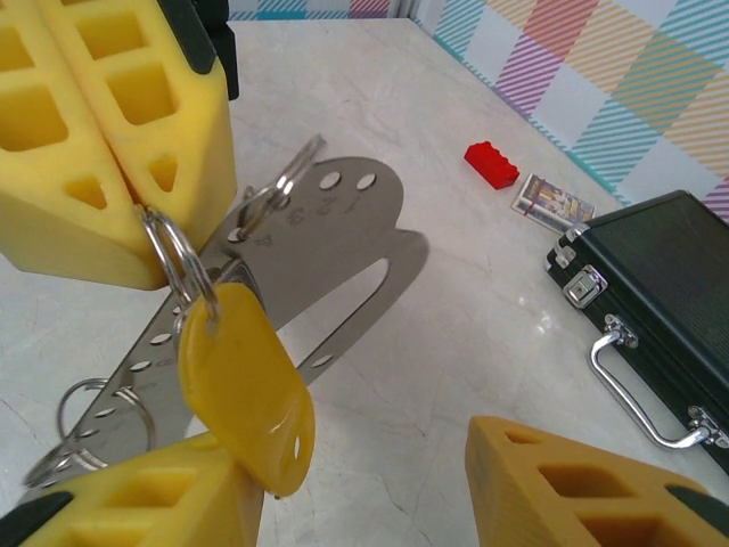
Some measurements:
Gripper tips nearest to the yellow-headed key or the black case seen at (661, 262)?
the yellow-headed key

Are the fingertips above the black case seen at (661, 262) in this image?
no

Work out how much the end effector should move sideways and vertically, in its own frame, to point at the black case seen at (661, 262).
right by 27.7 cm, down by 9.9 cm

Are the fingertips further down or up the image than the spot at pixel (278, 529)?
up

